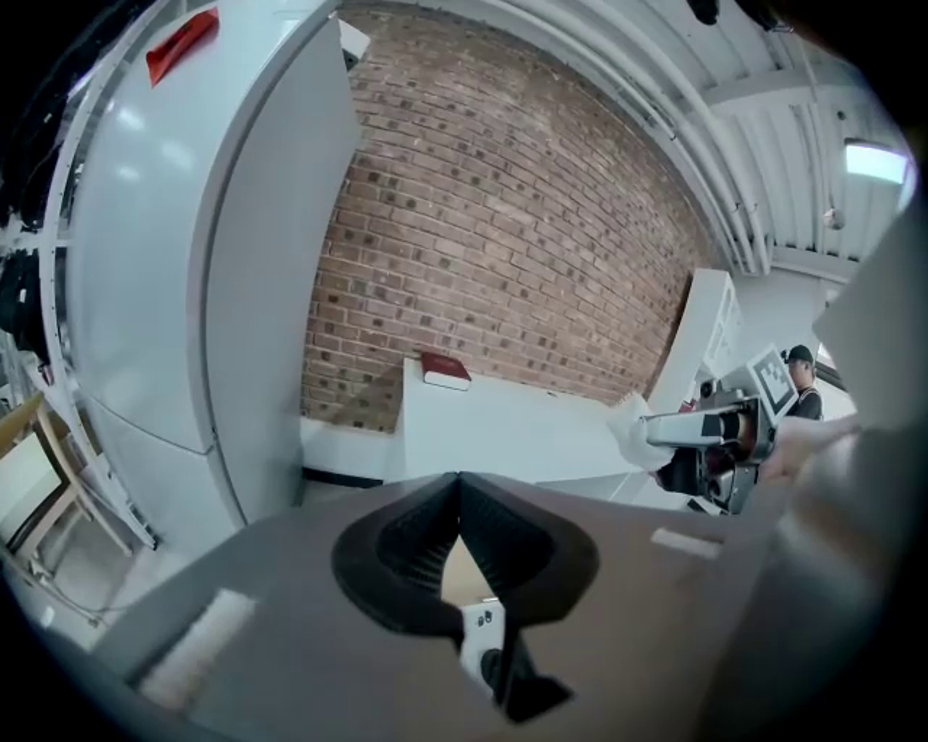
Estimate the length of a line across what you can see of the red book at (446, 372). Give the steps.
Physical size ≈ 17.0 cm
Opposite edges: (422, 366), (470, 378)
Size in the image = √((470 - 422)² + (378 - 366)²) = 49 px
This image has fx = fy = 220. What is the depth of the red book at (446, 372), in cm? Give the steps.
Distance = focal length × physical size / size in the image = 220 × 17.0 / 49 = 76.3 cm
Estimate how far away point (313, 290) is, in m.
0.708
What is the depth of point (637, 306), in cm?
109.6
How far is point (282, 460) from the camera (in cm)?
63.0
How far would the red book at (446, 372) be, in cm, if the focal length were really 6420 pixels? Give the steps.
Distance = focal length × physical size / size in the image = 6420 × 17.0 / 49 = 2227.3 cm
